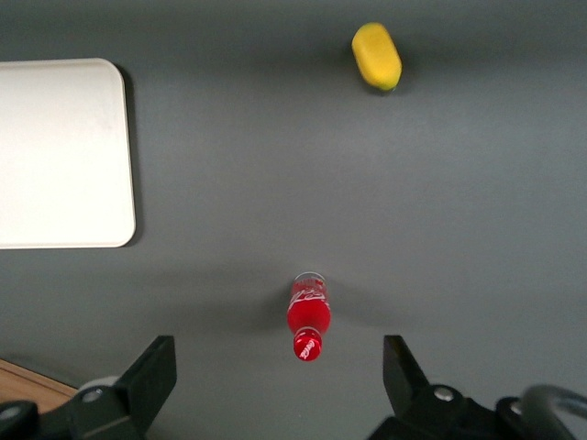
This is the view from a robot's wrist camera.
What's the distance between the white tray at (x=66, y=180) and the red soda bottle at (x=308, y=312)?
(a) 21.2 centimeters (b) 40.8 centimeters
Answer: b
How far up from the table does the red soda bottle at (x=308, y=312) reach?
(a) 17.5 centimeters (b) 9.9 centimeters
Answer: a
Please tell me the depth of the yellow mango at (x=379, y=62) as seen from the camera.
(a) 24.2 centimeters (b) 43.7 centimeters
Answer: b
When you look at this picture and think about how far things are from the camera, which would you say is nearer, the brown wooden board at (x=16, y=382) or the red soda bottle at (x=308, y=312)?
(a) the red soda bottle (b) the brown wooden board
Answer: a
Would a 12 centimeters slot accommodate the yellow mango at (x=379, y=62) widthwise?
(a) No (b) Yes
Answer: b
